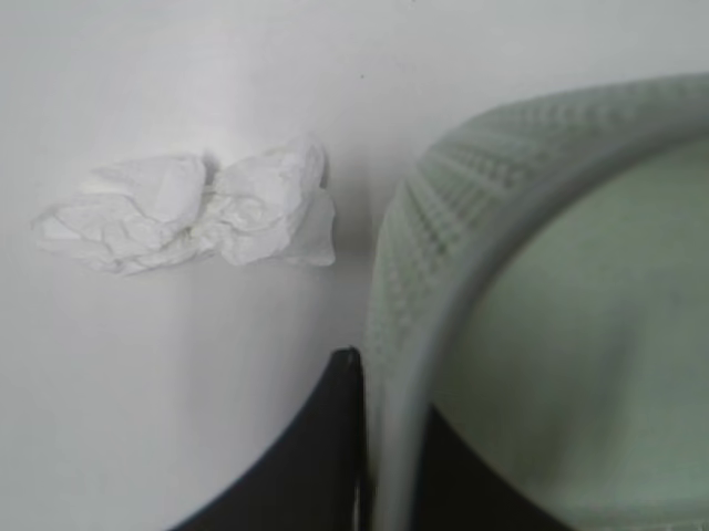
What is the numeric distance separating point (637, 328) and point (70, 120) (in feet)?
0.649

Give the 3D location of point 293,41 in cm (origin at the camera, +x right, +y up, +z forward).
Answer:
(-2.3, 7.4, 19.3)

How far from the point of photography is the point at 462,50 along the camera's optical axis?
20.0 centimetres

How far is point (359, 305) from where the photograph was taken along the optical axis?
0.211m

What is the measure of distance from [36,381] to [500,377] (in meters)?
0.166

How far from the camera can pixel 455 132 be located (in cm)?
20.2

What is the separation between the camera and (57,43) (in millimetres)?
183

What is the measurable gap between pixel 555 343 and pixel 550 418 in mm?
23

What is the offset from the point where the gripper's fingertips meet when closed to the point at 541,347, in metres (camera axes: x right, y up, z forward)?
(0.053, 0.003, 0.045)

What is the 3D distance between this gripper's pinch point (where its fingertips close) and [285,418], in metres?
0.106

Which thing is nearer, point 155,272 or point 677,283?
point 677,283

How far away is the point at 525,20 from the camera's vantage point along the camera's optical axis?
0.201 metres

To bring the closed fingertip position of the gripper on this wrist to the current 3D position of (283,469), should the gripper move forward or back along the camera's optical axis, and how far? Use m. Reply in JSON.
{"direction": "back", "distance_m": 0.046}

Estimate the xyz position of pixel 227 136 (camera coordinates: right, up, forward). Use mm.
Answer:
(-47, 41, 196)

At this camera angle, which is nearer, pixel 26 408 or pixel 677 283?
pixel 677 283

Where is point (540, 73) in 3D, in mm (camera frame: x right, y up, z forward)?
(68, 66, 204)

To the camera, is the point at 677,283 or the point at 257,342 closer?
the point at 677,283

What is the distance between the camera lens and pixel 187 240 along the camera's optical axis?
0.621 ft

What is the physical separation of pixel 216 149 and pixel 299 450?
0.141 m

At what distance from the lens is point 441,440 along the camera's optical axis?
0.269ft

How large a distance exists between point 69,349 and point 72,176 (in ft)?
0.208

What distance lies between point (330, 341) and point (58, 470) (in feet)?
0.377

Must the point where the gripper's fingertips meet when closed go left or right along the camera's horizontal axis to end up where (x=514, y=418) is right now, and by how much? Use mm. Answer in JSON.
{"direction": "right", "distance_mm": 45}

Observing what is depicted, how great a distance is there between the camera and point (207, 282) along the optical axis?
0.203m

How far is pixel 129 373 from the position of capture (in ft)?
0.675
